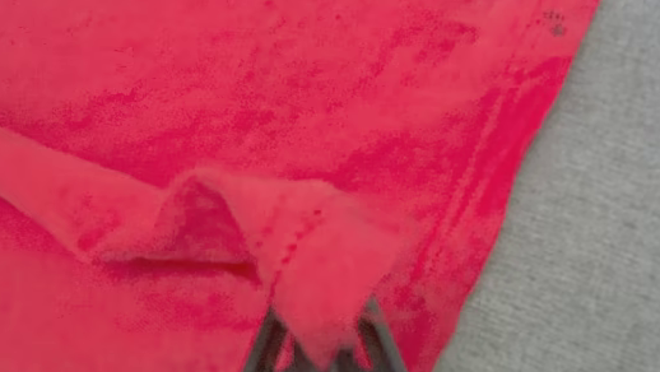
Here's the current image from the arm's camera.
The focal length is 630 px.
**Question:** Determine whether the spot at pixel 646,163 is positioned farther from the camera than the spot at pixel 630,10.
**Answer:** no

**Question:** Is the separation between the spot at pixel 461,75 and the camera under 100 millimeters?
**Answer:** no

**Question:** Distance between the spot at pixel 31,222 and the spot at pixel 646,163 please
**Answer:** 185 millimeters

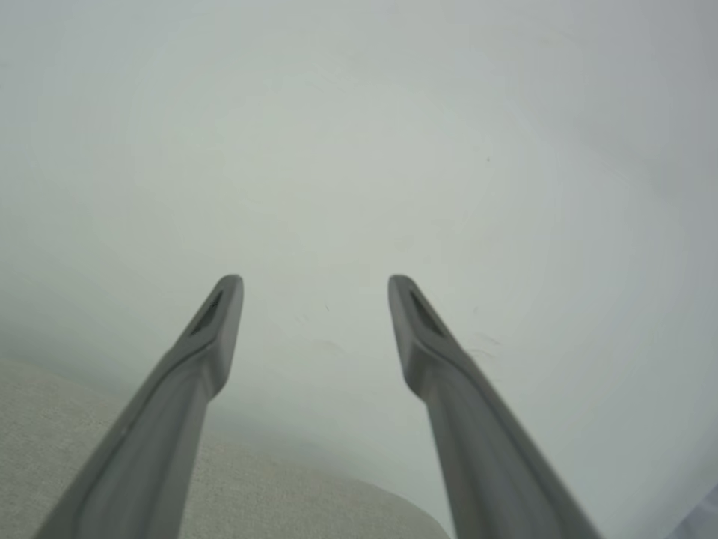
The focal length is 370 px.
**Question:** Determine whether the spot at pixel 707,479 is positioned farther from the camera than the spot at pixel 106,341.
**Answer:** yes

**Question:** Is the separation between the spot at pixel 607,303 and the camera under 1200 millimeters?
**Answer:** yes

**Question:** Distance between the spot at pixel 607,303 and the spot at pixel 660,174 please
**Answer:** 184 millimeters

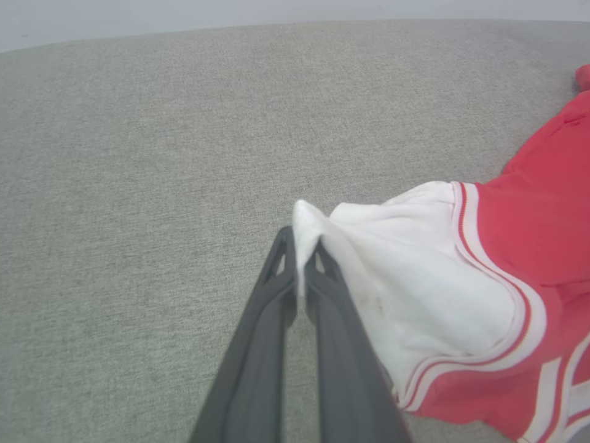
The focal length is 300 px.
**Question:** Determine whether the spot at pixel 93,224 is positioned farther from the camera than the spot at pixel 302,384.
**Answer:** yes

**Question:** Is the separation between the spot at pixel 133,257 and the camera under 100 millimeters?
**Answer:** no

**Question:** Distance between the spot at pixel 302,384 and the spot at pixel 209,147 please
**Answer:** 175 millimeters

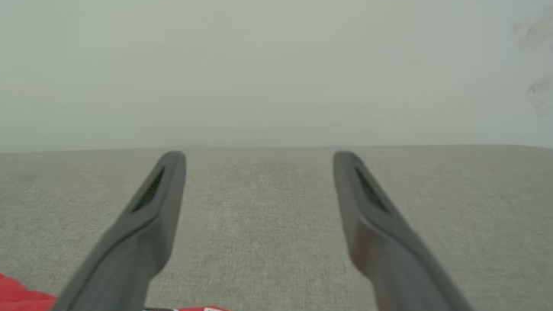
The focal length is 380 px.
**Question:** Determine whether the spot at pixel 238,157 is positioned farther from the camera than the spot at pixel 507,137.
**Answer:** no

**Question:** Is the separation between the spot at pixel 132,180 and the camera under 200 millimeters?
**Answer:** no

**Question:** Distance between the spot at pixel 238,157 and the spot at pixel 531,267 please
**Answer:** 316 millimeters

